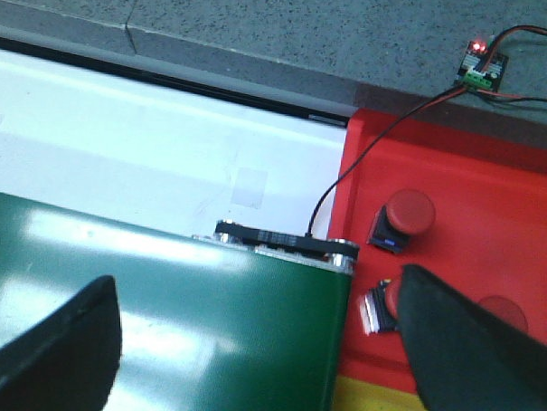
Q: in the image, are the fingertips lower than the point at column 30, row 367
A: No.
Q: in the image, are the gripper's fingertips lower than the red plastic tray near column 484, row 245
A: Yes.
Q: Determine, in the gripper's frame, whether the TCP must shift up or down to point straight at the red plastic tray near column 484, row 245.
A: Down.
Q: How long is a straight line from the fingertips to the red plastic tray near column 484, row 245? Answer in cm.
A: About 37.1 centimetres.
